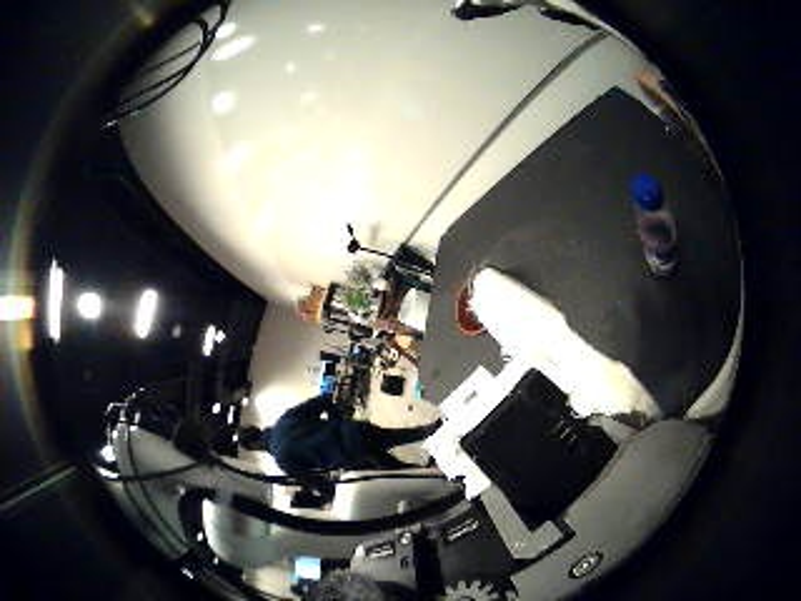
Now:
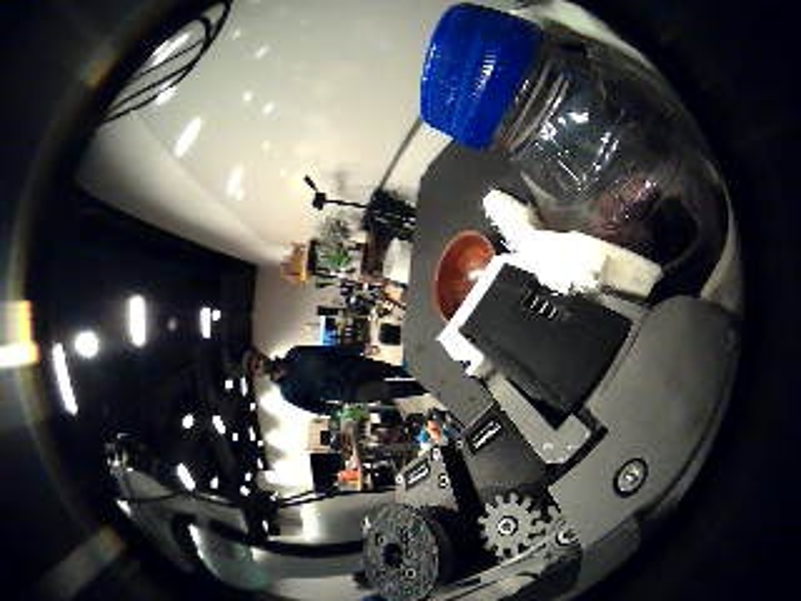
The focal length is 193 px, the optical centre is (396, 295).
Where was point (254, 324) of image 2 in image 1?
[253, 358]
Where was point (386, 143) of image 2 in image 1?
[418, 207]
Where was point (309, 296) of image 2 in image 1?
[314, 340]
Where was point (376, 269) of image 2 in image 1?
[392, 314]
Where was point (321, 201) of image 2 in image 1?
[355, 247]
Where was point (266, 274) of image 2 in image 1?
[276, 312]
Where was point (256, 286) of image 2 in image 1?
[263, 322]
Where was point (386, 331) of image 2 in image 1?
[389, 382]
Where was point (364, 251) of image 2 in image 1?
[382, 297]
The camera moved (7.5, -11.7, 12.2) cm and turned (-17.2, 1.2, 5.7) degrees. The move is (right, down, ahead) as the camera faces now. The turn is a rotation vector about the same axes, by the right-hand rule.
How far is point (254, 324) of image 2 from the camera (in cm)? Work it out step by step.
Match in image 1: (253, 358)
Lens distortion: too large to triangulate
Depth by eye ≈ 533.2 cm
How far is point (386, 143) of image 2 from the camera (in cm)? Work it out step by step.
Match in image 1: (418, 207)
Lens distortion: too large to triangulate
Depth by eye ≈ 67.1 cm
